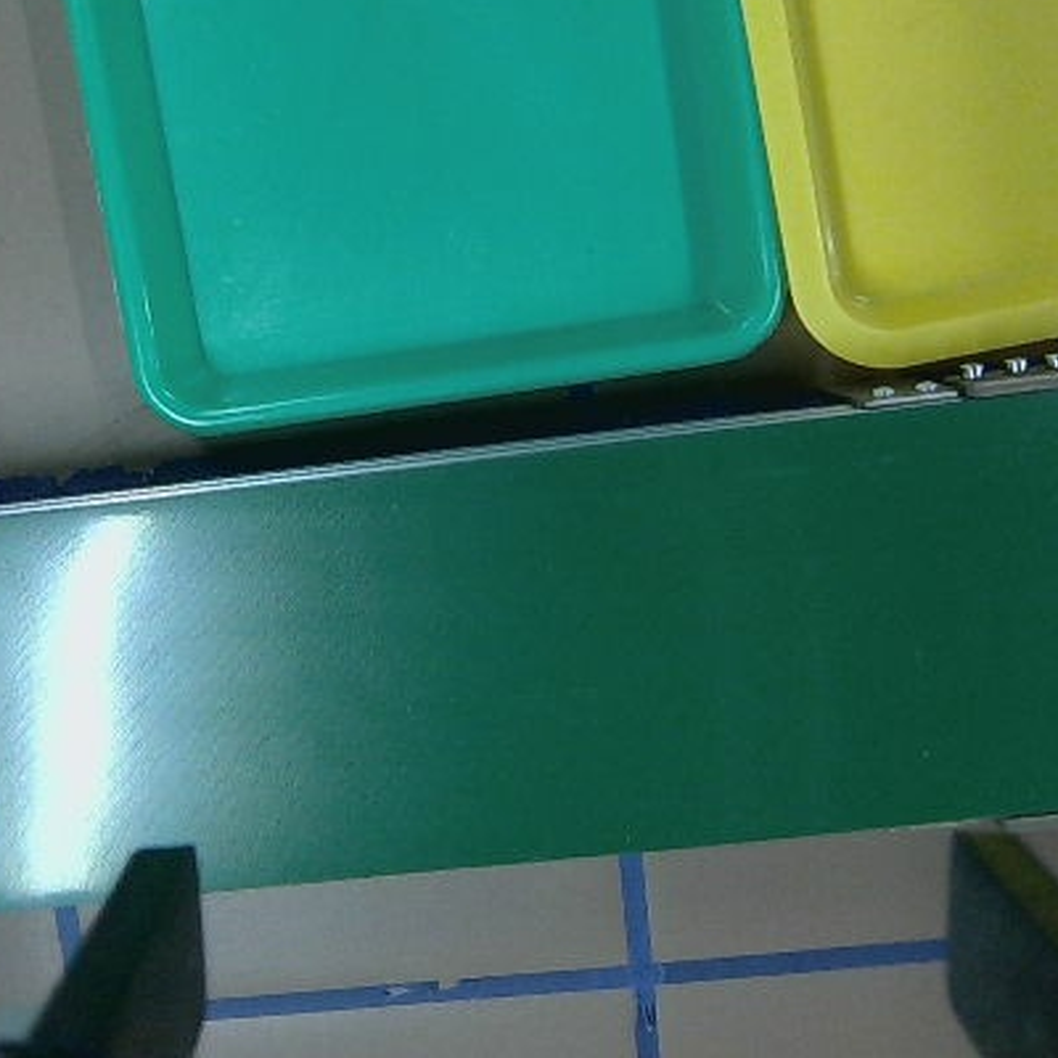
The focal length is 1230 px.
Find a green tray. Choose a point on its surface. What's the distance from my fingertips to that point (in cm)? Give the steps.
Where the fingertips would meet: pixel (566, 866), depth ≈ 16.0 cm
Green tray: pixel (408, 40), depth ≈ 47.5 cm
Forward = object depth - fingertip depth = 47.5 - 16.0 = 31.5 cm
Right of the fingertips ≈ -3.8 cm
Down from the fingertips ≈ -20.5 cm
Distance = √(forward² + right² + down²) = √(31.5² + (-3.8)² + (-20.5)²) = 37.8 cm
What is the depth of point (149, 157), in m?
0.479
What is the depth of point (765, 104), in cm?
44.8
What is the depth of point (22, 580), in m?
0.443
